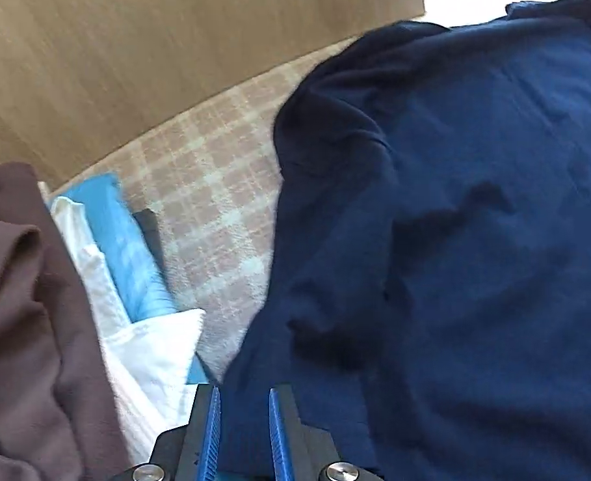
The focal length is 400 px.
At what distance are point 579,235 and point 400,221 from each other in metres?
0.117

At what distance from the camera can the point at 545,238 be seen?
0.666 feet

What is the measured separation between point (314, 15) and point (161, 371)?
28.6cm

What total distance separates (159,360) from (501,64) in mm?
322

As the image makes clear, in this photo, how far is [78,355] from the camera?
136mm

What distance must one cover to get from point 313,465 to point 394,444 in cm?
12.1

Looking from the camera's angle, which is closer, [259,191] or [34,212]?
[34,212]

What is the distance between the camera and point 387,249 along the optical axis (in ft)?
0.692

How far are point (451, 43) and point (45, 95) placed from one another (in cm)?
31.5

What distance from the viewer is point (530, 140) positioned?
23.4 centimetres

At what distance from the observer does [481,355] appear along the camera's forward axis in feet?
0.606

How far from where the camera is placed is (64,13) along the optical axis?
0.209m

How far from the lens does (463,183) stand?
23.0 centimetres

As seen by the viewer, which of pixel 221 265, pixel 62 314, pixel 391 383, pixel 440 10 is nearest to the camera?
pixel 62 314

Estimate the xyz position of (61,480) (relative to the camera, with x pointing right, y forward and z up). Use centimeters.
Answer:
(-8.2, 10.4, -8.4)

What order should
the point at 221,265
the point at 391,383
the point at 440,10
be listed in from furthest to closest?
the point at 440,10 → the point at 221,265 → the point at 391,383

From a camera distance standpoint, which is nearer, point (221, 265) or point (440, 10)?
point (221, 265)

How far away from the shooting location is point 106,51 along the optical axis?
9.63 inches

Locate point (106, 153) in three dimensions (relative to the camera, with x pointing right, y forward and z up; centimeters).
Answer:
(-15.7, 30.5, 7.8)

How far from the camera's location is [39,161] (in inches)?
10.94

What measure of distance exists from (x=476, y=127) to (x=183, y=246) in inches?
8.47

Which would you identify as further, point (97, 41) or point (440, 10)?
point (440, 10)

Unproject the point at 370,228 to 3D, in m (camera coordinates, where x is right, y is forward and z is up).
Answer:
(0.040, 0.211, 0.007)
